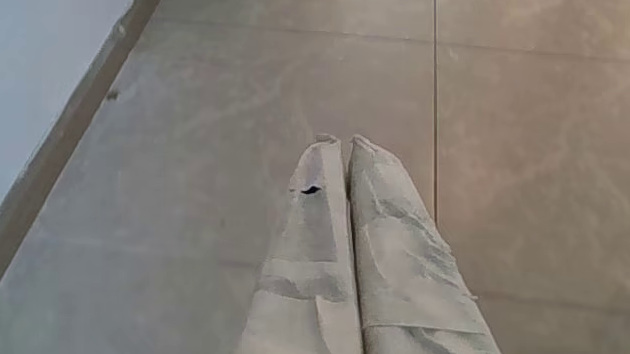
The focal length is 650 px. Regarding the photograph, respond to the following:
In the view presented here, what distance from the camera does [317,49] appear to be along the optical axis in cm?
133.9

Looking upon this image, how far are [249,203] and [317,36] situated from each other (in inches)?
19.63

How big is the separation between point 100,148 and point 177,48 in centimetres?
31.9

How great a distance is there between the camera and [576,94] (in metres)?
1.26

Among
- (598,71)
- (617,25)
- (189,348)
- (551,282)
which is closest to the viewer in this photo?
(189,348)

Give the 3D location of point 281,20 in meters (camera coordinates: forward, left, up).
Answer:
(1.416, 0.077, 0.338)

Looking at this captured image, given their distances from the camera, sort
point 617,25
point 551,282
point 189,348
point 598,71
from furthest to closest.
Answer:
point 617,25
point 598,71
point 551,282
point 189,348

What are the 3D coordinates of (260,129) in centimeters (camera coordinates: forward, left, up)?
(115.2, 10.0, 8.3)

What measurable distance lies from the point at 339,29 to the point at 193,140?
0.46m

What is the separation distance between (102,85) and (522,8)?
3.046ft

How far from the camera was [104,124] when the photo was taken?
3.747ft

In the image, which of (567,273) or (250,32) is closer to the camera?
(567,273)

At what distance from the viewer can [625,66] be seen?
133.7 cm

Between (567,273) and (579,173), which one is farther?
(579,173)

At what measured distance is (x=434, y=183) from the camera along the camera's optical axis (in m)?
1.07

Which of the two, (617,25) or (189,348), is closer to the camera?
(189,348)

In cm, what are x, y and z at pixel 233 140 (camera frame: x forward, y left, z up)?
(112.7, 14.5, 6.3)

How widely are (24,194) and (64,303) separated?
0.612 feet

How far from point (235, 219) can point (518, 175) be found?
0.47 m

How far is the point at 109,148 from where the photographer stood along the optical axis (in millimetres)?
1100

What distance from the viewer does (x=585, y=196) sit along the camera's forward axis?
1.07 metres

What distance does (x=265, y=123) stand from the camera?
3.827ft

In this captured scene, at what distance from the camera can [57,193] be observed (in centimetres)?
102.1
